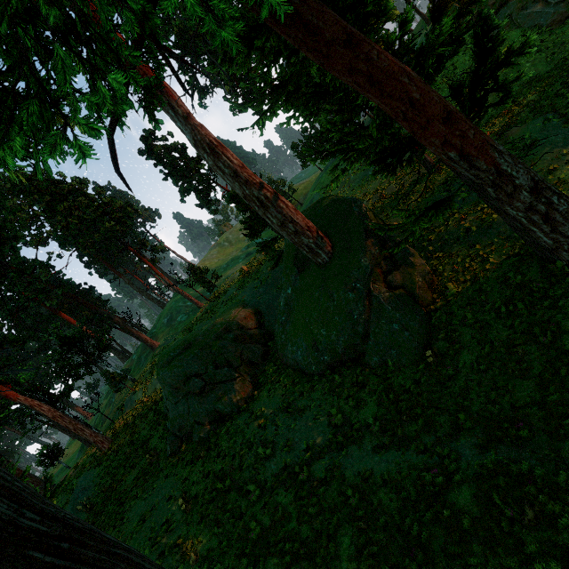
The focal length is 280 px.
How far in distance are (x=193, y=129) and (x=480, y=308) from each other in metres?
15.5

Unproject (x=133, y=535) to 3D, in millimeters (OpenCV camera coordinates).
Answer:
(-6654, 11090, 12562)

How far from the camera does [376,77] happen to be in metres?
4.08

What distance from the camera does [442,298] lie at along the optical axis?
42.7 feet

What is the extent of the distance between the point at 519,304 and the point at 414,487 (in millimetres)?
7180

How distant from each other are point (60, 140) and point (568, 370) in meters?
11.7

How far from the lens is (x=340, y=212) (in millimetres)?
15703

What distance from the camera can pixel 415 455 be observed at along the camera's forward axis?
8.68 m

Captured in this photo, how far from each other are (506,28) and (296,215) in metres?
27.8

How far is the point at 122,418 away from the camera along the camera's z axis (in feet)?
89.5

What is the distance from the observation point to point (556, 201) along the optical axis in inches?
176

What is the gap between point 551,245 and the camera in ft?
16.1

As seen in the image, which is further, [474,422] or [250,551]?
[250,551]

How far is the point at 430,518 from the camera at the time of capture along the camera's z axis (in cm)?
695

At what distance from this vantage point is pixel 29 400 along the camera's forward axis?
21359 mm

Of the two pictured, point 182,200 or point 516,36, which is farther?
point 182,200

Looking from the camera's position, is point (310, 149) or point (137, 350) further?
point (137, 350)

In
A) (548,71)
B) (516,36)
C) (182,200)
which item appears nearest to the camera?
(548,71)

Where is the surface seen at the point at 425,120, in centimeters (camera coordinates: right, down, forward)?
(210, -244, 423)

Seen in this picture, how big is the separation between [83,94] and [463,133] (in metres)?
4.72

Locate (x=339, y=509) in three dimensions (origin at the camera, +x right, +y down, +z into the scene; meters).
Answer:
(1.64, 6.78, 8.55)

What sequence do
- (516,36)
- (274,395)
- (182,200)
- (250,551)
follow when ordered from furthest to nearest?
1. (182,200)
2. (516,36)
3. (274,395)
4. (250,551)

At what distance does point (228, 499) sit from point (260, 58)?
641 inches
